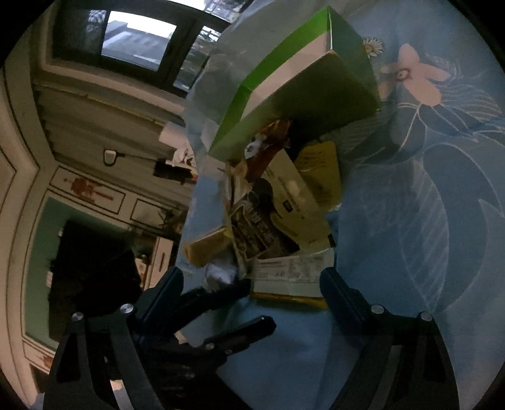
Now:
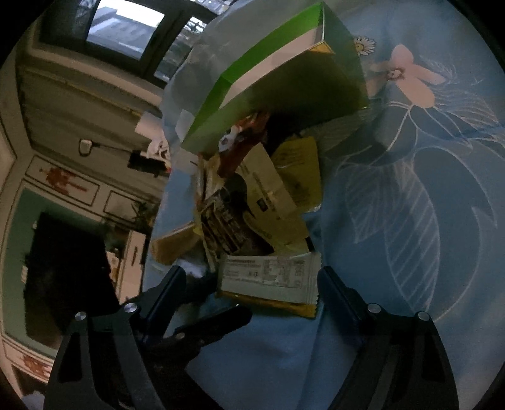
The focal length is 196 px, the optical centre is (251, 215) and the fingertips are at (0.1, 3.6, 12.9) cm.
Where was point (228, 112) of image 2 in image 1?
[251, 120]
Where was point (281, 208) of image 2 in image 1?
[305, 209]
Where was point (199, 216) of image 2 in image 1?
[229, 219]
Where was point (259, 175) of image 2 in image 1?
[284, 179]
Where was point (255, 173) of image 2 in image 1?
[280, 177]
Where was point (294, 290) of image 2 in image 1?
[315, 285]
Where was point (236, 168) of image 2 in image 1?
[263, 173]
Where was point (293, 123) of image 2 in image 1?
[313, 129]
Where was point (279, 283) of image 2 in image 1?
[301, 280]
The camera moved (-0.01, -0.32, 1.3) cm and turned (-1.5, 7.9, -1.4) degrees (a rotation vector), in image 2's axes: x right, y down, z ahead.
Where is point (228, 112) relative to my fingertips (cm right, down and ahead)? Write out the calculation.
Match in image 1: (251, 120)
Lens distortion: too large to triangulate
Estimated depth ≈ 18.1 cm
Right of the camera ≈ -2.3 cm
Down from the camera ≈ -10.7 cm
Offset = (right, down, depth) - fingertips = (-2.3, -10.7, 18.1) - (0.1, 3.6, 12.9) = (-2.4, -14.3, 5.2) cm
Would closing now pinch that exact spot? no
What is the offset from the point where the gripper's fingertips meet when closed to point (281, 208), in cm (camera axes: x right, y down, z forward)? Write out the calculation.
Match in image 1: (305, 209)
Lens distortion: small
Without the rotation = (305, 209) rotated by (1.5, -7.9, 1.4) degrees = (277, 205)
Parallax in x = 277 - 281 = -4 px, too small to triangulate
Estimated depth ≈ 13.3 cm
Right of the camera = (x - centre x) · depth / focal length = (281 - 251) · 13.3 / 196 = 2.0 cm
Down from the camera = (y - centre y) · depth / focal length = (208 - 215) · 13.3 / 196 = -0.5 cm
Offset = (right, down, depth) - fingertips = (2.0, -0.5, 13.3) - (0.1, 3.6, 12.9) = (1.9, -4.1, 0.4) cm
Would closing now pinch that exact spot? no
